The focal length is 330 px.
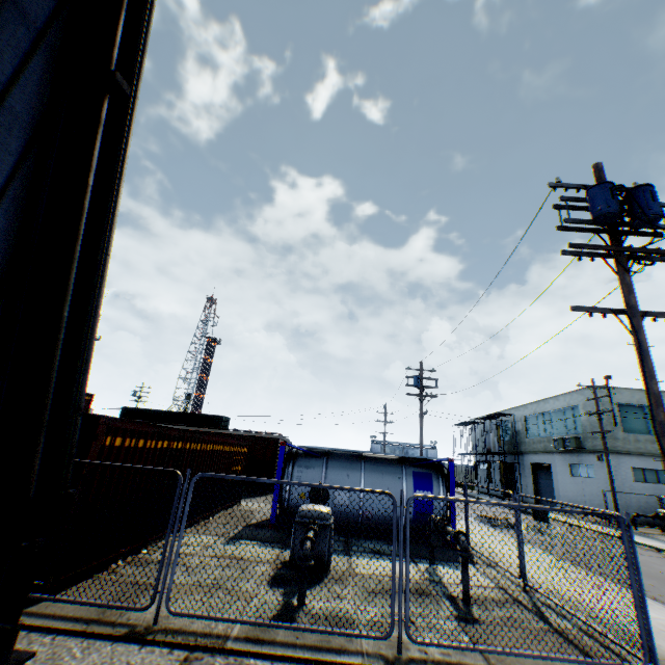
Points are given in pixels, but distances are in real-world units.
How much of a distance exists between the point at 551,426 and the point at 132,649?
3749 centimetres

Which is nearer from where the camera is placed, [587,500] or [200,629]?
[200,629]

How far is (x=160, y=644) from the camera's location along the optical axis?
4629 millimetres

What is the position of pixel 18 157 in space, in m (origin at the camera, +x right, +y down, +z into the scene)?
(-2.99, -1.66, 3.16)

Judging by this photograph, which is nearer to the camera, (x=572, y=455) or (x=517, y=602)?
(x=517, y=602)

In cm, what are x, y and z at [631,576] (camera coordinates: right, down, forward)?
(474, 387, 528)

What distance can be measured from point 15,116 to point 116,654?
17.9ft

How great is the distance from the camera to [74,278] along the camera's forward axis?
377cm

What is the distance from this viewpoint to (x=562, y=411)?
1216 inches

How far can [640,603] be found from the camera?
5180mm

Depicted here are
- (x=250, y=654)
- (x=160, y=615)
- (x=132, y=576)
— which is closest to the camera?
(x=250, y=654)

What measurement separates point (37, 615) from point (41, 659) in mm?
2535

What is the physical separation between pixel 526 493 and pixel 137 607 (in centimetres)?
4058

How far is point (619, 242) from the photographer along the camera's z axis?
732 cm

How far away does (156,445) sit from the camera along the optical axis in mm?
8656

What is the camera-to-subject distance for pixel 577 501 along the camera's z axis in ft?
92.0

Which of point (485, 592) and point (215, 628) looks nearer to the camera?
point (215, 628)

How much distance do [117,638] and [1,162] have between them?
6.16m

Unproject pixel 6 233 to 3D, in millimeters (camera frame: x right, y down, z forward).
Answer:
(-3048, -929, 3111)

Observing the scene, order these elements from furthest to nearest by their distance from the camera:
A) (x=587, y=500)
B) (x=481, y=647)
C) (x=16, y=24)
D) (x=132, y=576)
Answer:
(x=587, y=500), (x=132, y=576), (x=481, y=647), (x=16, y=24)

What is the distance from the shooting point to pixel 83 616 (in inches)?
202

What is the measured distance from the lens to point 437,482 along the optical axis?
12867mm

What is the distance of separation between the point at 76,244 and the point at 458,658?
767 centimetres
